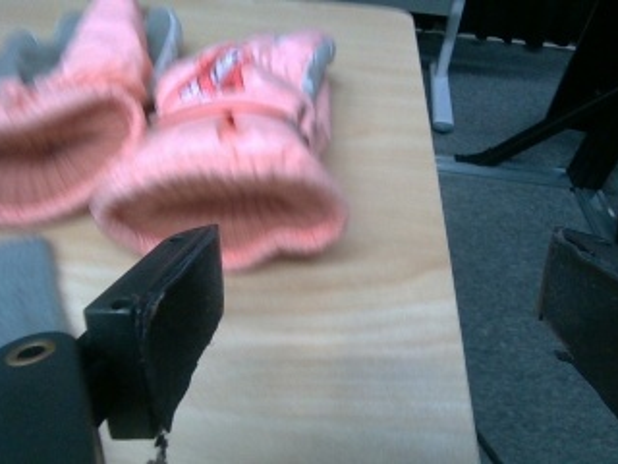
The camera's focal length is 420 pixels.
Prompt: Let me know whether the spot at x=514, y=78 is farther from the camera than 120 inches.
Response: No

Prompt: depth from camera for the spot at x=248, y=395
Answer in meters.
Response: Approx. 0.150 meters

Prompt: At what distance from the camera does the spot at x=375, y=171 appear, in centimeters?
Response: Approx. 24.0 centimeters

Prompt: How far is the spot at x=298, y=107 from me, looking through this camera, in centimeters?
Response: Approx. 18.6 centimeters

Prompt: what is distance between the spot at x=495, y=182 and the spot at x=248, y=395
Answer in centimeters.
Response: Approx. 119.0 centimeters

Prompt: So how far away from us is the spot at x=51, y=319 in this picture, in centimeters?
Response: Approx. 16.5 centimeters

